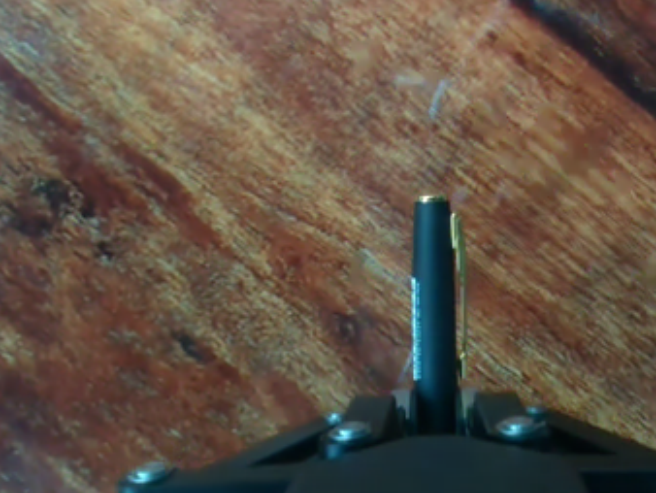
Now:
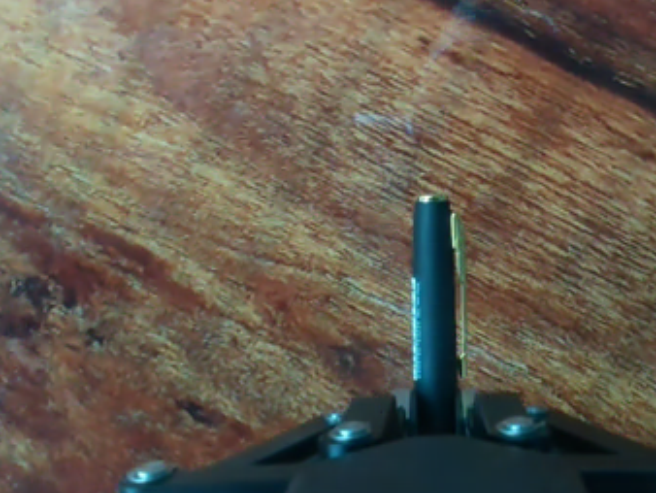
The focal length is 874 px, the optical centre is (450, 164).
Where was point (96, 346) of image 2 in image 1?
[104, 260]
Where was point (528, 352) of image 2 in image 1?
[526, 360]
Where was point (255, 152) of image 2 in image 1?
[301, 108]
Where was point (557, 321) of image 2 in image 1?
[562, 337]
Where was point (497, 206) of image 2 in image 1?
[528, 214]
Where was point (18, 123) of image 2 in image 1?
[74, 27]
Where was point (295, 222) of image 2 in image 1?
[326, 185]
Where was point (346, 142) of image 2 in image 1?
[393, 118]
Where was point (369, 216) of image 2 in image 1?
[400, 195]
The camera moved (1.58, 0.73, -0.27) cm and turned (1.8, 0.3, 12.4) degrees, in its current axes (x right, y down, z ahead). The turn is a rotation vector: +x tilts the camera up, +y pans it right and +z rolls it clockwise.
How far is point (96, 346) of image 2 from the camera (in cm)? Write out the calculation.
Match in image 1: (104, 260)
Lens distortion: small
Corrected for the turn = (104, 260) rotated by (-1.8, -0.3, -12.4) degrees = (129, 361)
Shift in x = 129 - 96 = 33 px
Pixels from centre = 129 - 450 = -321 px
Depth = (focal length * move right - pixels from centre * move ahead) / shift = (874 * 1.58 - (-321) * (-0.27)) / 33 = (1380.92 - 86.67) / 33 = 1294.25 / 33 = 39.2 cm
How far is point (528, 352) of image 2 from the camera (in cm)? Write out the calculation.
Match in image 1: (526, 360)
Lens distortion: small
Corrected for the turn = (526, 360) rotated by (-1.8, -0.3, -12.4) degrees = (566, 368)
Shift in x = 566 - 528 = 38 px
Pixels from centre = 566 - 450 = 116 px
Depth = (focal length * move right - pixels from centre * move ahead) / shift = (874 * 1.58 - 116 * (-0.27)) / 38 = (1380.92 - (-31.32)) / 38 = 1412.24 / 38 = 37.2 cm
